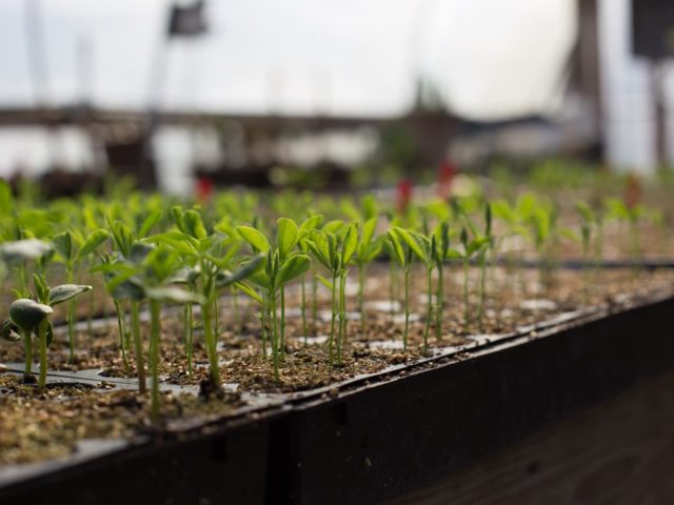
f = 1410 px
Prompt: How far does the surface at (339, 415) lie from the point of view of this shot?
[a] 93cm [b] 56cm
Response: [b]

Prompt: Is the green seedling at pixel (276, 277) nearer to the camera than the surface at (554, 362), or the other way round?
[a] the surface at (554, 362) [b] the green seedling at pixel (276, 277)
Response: [b]

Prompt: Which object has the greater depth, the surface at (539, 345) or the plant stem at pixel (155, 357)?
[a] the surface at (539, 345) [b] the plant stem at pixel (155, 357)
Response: [a]

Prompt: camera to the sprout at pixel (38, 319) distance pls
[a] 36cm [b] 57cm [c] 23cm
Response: [b]

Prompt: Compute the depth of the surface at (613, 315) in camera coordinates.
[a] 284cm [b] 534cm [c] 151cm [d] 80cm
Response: [d]

